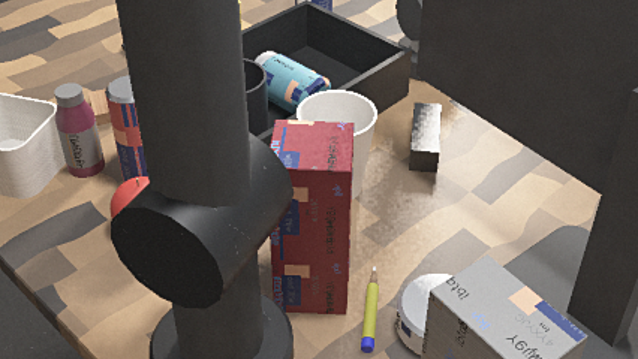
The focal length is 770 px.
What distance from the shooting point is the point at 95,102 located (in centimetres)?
103.4

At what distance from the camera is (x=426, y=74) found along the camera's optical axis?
83.7cm

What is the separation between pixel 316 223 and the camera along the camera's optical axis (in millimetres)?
702

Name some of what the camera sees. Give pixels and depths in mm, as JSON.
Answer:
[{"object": "box", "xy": [313, 217], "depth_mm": 698}, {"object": "bottle", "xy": [78, 132], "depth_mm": 901}]

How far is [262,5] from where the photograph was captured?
127.2 centimetres

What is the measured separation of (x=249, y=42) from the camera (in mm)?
1074

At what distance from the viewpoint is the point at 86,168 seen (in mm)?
936

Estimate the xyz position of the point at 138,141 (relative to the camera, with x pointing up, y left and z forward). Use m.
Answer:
(0.043, 0.201, 0.873)

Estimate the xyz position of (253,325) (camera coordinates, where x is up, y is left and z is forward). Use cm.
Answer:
(-12.5, 5.6, 67.9)

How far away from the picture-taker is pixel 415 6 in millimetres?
1037

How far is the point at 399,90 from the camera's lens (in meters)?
1.05
